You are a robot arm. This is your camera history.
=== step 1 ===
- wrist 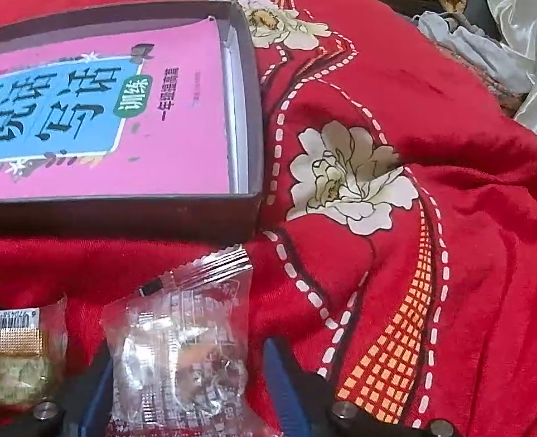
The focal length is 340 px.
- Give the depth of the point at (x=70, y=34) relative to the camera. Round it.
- The camera sees the point at (x=70, y=34) at a depth of 24 centimeters.
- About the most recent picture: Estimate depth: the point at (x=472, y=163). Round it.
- The range from the camera to the point at (x=472, y=163) is 20 centimeters.
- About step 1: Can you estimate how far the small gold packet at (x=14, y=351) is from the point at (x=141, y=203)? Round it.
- The segment joining the point at (x=141, y=203) and the small gold packet at (x=14, y=351) has a length of 7 centimeters.
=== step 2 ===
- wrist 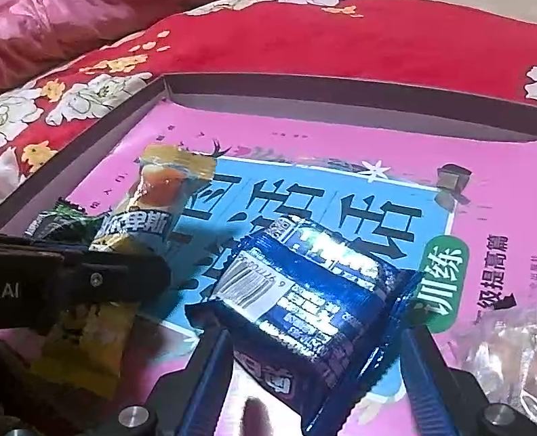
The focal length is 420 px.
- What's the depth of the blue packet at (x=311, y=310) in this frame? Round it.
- The distance between the camera and the blue packet at (x=311, y=310) comes out to 13 centimeters.
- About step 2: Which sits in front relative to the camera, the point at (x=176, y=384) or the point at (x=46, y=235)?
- The point at (x=176, y=384) and the point at (x=46, y=235) differ in depth, and the closer of them is the point at (x=176, y=384).
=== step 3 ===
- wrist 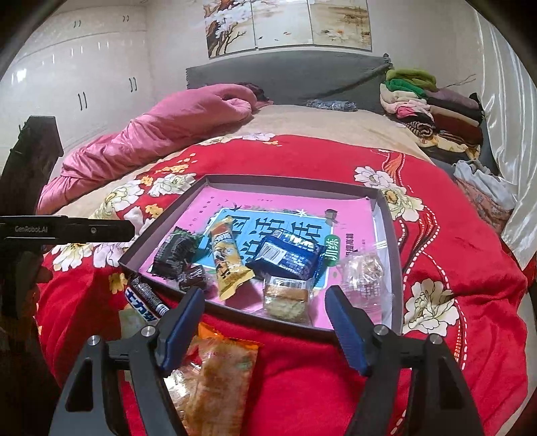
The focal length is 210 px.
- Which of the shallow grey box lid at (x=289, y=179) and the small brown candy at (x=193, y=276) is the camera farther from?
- Of the shallow grey box lid at (x=289, y=179) and the small brown candy at (x=193, y=276), the camera is farther from the shallow grey box lid.
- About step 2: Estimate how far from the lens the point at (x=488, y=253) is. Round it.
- The distance from the camera to the point at (x=488, y=253) is 16 centimeters.
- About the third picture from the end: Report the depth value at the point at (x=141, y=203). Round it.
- The distance between the camera and the point at (x=141, y=203) comes out to 11 centimeters.
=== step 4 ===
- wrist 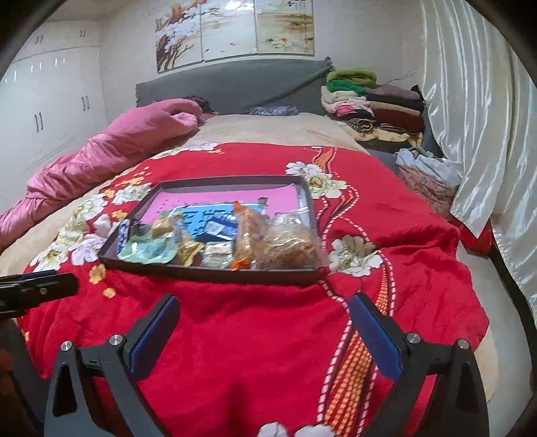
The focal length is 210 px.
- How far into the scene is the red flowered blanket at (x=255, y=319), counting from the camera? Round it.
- The red flowered blanket at (x=255, y=319) sits 19 centimeters from the camera.
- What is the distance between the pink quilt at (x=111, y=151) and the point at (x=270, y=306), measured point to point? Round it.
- The 3D distance between the pink quilt at (x=111, y=151) and the point at (x=270, y=306) comes to 83 centimeters.
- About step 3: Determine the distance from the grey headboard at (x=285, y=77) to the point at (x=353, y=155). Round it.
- The vector from the grey headboard at (x=285, y=77) to the point at (x=353, y=155) has a length of 168 centimeters.
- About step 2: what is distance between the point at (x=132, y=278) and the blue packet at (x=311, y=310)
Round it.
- The distance separating the point at (x=132, y=278) and the blue packet at (x=311, y=310) is roughly 7 centimeters.
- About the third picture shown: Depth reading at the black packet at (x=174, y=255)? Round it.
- Looking through the camera, the black packet at (x=174, y=255) is about 21 centimeters away.
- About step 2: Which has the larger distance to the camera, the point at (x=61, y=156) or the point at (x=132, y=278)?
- Out of the point at (x=61, y=156) and the point at (x=132, y=278), the one further from the camera is the point at (x=61, y=156).
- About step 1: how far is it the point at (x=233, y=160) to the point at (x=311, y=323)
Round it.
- The distance of the point at (x=233, y=160) from the point at (x=311, y=323) is about 8 centimeters.
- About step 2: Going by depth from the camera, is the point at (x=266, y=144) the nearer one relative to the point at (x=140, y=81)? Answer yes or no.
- Yes
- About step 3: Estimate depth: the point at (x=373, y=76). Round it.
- Along the camera's viewing axis, the point at (x=373, y=76) is 127 centimeters out.
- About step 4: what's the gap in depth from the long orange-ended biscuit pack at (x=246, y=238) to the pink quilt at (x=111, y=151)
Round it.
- From the viewpoint, the pink quilt at (x=111, y=151) is farther than the long orange-ended biscuit pack at (x=246, y=238) by approximately 38 centimeters.
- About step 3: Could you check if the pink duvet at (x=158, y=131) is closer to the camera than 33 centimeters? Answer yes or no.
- No
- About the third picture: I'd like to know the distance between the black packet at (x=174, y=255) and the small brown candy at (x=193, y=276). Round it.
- distance from the black packet at (x=174, y=255) to the small brown candy at (x=193, y=276) is roughly 4 centimeters
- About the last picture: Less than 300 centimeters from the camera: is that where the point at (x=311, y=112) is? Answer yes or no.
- Yes
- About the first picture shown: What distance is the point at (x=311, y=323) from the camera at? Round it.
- The depth of the point at (x=311, y=323) is 12 centimeters.
